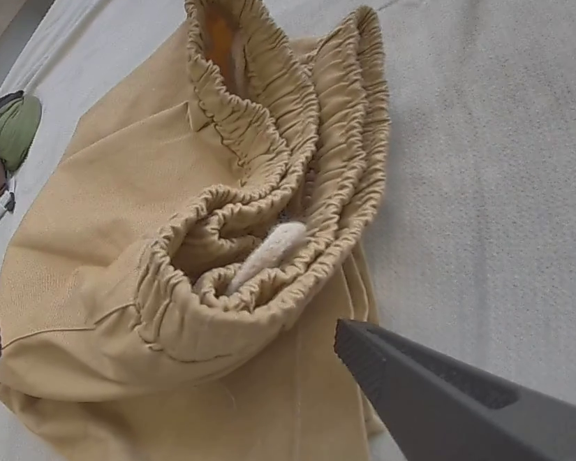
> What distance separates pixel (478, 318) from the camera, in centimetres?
12.0
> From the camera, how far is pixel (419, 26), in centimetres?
16.5
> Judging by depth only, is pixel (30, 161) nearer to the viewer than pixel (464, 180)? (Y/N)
N.
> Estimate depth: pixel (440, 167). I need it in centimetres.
14.2
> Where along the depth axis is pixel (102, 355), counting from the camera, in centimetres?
11.9
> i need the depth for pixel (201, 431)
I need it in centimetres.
14.2
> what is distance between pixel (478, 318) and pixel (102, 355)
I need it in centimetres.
12.7
